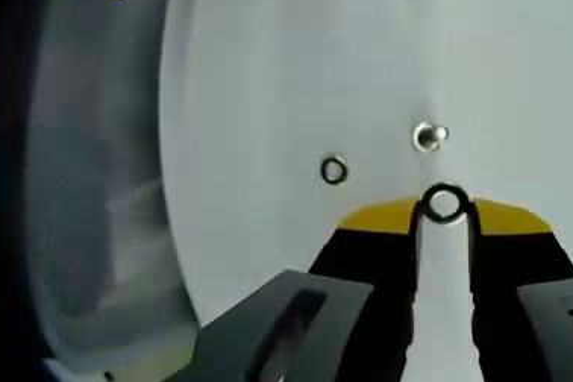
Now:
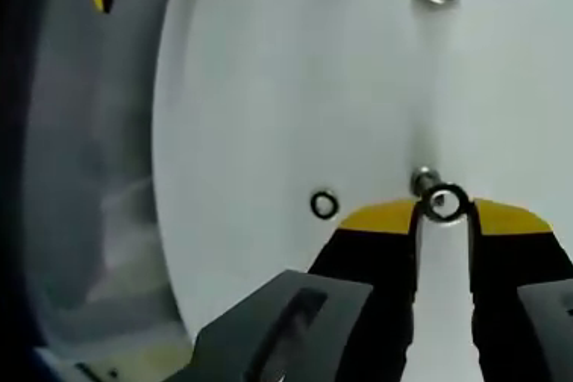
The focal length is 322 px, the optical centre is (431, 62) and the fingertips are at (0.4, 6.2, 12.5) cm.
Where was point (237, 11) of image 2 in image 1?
[238, 1]
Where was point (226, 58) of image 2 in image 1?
[230, 45]
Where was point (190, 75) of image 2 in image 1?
[194, 66]
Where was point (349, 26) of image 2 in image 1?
[344, 4]
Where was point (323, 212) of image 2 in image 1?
[333, 177]
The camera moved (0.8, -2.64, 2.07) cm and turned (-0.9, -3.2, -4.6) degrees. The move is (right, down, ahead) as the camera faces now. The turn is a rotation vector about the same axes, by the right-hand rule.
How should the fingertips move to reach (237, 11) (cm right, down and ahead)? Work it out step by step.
Same point in image 1: (238, 1)
Lens distortion: noticeable, but triangulation still works here
Without the rotation = (238, 1) rotated by (0.9, 3.2, 4.6) degrees = (267, -16)
Shift in x = 267 − 237 = 30 px
Pixels from centre = 267 − 431 = -164 px
Depth = (focal length × move right − pixels from centre × move ahead) ÷ shift = (322 × 0.8 − (-164) × 2.07) ÷ 30 = (257.6 − (-339.48)) ÷ 30 = 597.08 ÷ 30 = 19.9 cm
Right of the camera ≈ -14.0 cm
Down from the camera ≈ -3.6 cm
From the fingertips = (right, down, depth) − fingertips = (-14.0, -3.6, 19.9) − (0.4, 6.2, 12.5) = (-14.4, -9.8, 7.4) cm
Between the fingers? no
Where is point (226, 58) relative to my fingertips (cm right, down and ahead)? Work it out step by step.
Same point in image 1: (230, 45)
Lens distortion: too large to triangulate
Estimated depth ≈ 19.9 cm
Right of the camera ≈ -14.8 cm
Down from the camera ≈ -0.3 cm
From the fingertips = (right, down, depth) − fingertips = (-14.8, -0.3, 19.9) − (0.4, 6.2, 12.5) = (-15.2, -6.5, 7.4) cm
Between the fingers? no
